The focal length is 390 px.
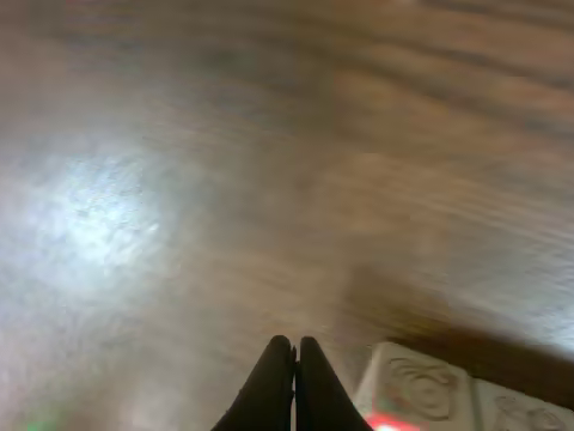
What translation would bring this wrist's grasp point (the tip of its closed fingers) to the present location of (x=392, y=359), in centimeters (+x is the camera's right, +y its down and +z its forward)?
(3.3, 1.1, 2.8)

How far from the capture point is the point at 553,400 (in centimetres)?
12.0

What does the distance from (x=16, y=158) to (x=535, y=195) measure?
0.184 m

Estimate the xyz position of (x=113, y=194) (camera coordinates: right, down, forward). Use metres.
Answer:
(-0.065, -0.008, 0.147)

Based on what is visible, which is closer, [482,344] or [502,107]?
[502,107]

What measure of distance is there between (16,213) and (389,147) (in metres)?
0.157

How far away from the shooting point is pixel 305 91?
4.41 inches

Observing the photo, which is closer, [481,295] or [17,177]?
[481,295]

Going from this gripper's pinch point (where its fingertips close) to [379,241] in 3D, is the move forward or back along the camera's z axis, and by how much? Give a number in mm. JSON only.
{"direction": "forward", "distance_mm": 25}

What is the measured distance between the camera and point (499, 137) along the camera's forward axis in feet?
0.330

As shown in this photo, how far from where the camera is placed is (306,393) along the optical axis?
65 mm

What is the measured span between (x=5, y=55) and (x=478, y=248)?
174 mm

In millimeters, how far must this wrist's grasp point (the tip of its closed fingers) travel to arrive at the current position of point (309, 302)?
42

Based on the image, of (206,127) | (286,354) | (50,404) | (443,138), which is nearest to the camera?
(286,354)

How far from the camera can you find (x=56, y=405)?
0.208m

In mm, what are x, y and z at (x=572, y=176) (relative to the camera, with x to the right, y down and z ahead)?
(74, -10, 98)

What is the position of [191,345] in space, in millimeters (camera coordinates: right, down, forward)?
(-39, 54, 161)

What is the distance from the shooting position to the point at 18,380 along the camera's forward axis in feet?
0.689

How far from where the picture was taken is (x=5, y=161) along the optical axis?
158 mm

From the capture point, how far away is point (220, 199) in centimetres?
13.3

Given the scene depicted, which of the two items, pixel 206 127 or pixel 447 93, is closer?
pixel 447 93

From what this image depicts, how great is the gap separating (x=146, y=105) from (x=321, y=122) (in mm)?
60

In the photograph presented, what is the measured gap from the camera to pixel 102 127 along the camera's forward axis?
13.8 cm

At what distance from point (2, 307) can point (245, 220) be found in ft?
0.480

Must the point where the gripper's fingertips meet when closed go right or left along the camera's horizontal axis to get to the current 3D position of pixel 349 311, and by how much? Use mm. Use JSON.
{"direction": "right", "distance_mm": 20}

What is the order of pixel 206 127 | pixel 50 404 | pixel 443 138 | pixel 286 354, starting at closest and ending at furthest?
pixel 286 354
pixel 443 138
pixel 206 127
pixel 50 404

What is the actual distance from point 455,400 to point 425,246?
4.5cm
